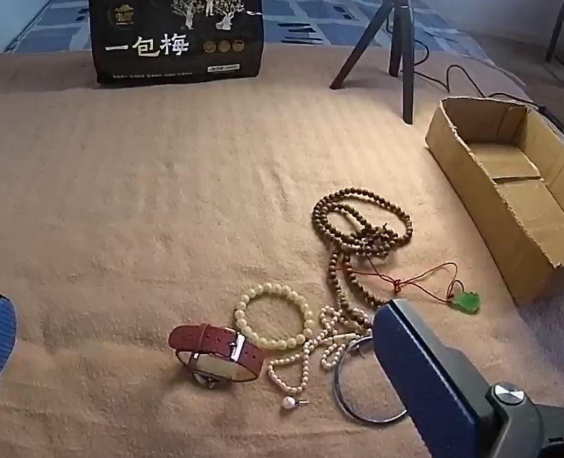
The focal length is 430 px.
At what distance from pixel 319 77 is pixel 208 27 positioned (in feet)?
0.598

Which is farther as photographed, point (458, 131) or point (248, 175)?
point (458, 131)

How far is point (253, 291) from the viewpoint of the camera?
343 millimetres

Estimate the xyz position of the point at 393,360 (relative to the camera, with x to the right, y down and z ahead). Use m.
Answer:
(0.029, 0.033, 0.104)

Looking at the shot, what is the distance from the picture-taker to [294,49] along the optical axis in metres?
0.665

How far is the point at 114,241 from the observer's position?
0.360 m

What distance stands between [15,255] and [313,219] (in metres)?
0.277

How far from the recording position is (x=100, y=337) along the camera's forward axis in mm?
298

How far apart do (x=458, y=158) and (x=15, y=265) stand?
0.452 m

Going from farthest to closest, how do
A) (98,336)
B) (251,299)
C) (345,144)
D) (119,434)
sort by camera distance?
(345,144)
(251,299)
(98,336)
(119,434)

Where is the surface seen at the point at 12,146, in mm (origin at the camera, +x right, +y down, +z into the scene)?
(-309, -91, 421)

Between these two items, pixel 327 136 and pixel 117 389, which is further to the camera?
pixel 327 136

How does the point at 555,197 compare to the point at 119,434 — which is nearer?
the point at 119,434

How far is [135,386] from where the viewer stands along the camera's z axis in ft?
0.913

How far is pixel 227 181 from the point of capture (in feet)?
1.417

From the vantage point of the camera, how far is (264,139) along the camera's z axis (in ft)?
1.601

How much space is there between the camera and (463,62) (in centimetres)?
73.6

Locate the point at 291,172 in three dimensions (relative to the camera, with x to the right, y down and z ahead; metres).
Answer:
(0.010, -0.059, 0.454)

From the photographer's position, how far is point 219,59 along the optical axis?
21.78 inches

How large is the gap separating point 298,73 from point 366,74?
0.114 m

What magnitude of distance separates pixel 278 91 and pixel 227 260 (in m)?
0.297

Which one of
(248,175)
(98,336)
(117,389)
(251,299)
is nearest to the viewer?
(117,389)

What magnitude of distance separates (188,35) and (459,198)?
398 millimetres
